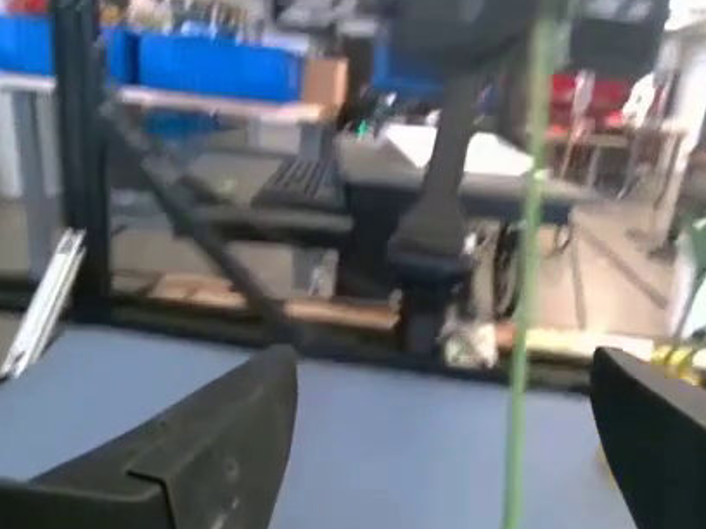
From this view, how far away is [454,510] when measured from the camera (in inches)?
15.69

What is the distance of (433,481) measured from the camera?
0.427m

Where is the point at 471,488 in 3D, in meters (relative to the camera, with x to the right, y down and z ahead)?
(0.092, 0.174, 0.422)

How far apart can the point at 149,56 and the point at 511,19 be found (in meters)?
2.006

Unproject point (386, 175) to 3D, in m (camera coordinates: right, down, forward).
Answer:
(0.058, -0.148, 0.930)

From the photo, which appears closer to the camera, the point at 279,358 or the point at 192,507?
the point at 192,507

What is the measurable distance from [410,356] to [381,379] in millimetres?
44

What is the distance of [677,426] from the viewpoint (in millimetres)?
74

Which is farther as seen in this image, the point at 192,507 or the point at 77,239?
the point at 77,239

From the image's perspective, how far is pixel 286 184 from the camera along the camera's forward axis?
1001 millimetres

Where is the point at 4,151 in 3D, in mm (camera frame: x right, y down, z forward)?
(-2182, -711, 3670)

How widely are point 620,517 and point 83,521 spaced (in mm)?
454

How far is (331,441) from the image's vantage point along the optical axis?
1.527 ft

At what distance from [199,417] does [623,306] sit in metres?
3.640

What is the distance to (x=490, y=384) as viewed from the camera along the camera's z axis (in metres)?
0.574

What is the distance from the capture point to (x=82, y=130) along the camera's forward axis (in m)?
0.556

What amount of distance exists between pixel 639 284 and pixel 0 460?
3968 mm

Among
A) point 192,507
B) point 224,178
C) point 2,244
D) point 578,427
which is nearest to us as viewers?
point 192,507

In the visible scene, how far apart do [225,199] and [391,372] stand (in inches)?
18.10

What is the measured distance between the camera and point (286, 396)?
0.308 ft

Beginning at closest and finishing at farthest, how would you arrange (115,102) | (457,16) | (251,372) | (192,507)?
(192,507), (251,372), (457,16), (115,102)

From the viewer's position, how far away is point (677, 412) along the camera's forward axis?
7.4 centimetres
